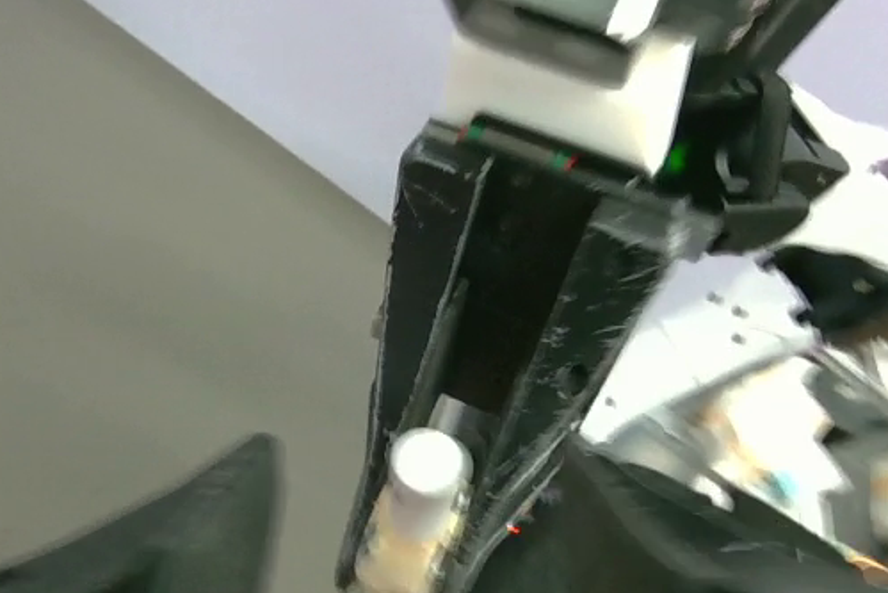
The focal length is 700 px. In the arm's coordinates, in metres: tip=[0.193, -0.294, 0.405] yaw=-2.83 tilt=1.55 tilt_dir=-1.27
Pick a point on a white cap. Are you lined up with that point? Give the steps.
White cap: at (429, 463)
Spot straight below the gripper: (413, 446)
Gap right in the image: about 0.003 m
Gap up in the image: about -0.004 m
Image right, in the arm's axes = (cos(yaw), sin(yaw)) = (cos(-2.83), sin(-2.83)) = (-0.952, -0.307)
Image up, in the arm's axes = (-sin(yaw), cos(yaw)) = (0.307, -0.952)
Move = gap right * image right + gap up * image up = 0.003 * (-0.952, -0.307) + (-0.004) * (0.307, -0.952) = (-0.004, 0.003) m
Goal = tip + move = (0.193, -0.294) + (-0.004, 0.003) = (0.189, -0.291) m
Length of the move = sqrt((-0.004)^2 + 0.003^2) = 0.005 m
Lined up (within 0.02 m)? 0.005 < 0.02, so yes
